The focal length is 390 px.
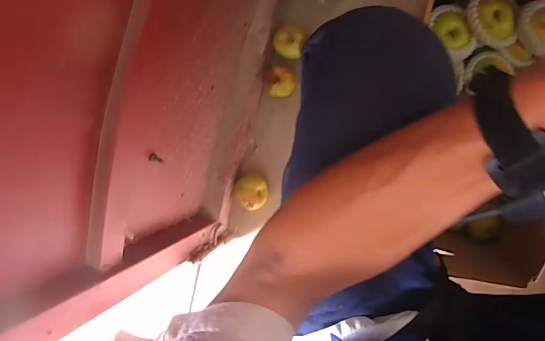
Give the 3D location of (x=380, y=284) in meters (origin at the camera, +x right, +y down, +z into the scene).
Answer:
(0.098, 0.105, 0.336)

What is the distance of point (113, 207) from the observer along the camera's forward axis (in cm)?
44.4

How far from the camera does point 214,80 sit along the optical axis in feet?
2.12

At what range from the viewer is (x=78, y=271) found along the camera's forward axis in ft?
1.41

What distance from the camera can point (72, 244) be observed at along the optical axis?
416 mm

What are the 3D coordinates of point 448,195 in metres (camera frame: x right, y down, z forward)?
(0.087, 0.012, 0.178)

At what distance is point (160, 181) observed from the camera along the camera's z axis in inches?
22.48

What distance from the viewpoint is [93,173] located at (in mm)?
430

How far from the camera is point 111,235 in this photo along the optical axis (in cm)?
45.0

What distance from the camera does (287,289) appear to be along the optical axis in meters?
0.24

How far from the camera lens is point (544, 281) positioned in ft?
1.38
